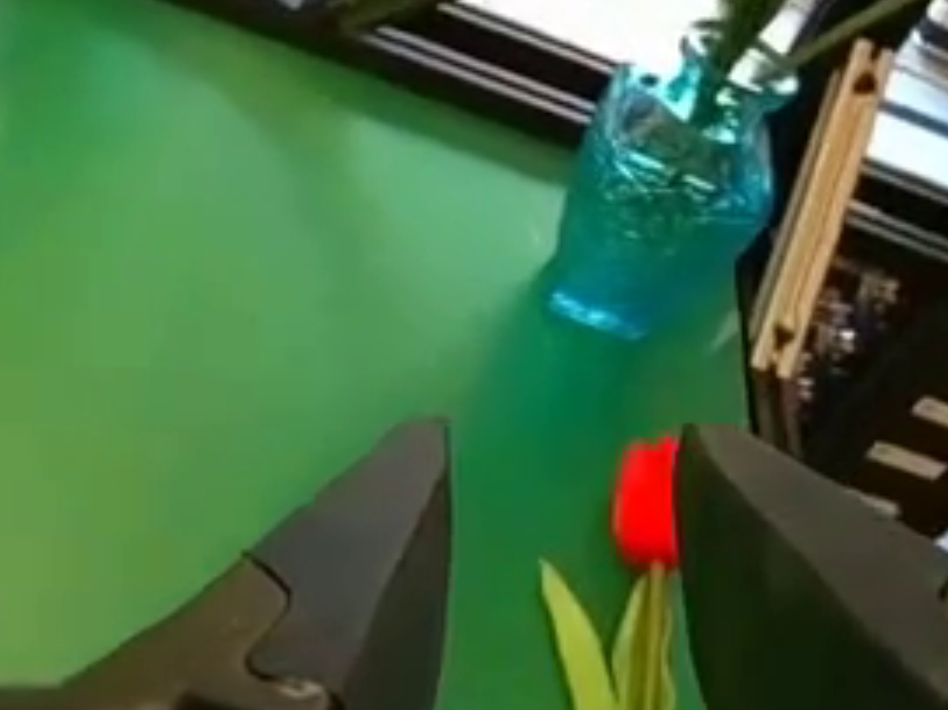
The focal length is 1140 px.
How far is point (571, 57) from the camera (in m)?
0.592
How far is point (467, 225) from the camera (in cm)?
49.3
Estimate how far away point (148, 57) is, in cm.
50.1
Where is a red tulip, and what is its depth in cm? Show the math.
Location: (641, 512)
Opposite edges: (645, 445), (645, 568)
Size in the image = 568 - 445 = 123 px
True size ~ 4.2 cm
Distance from the camera = focal length * true size / size in the image = 1140 * 4.2 / 123 = 38.9 cm
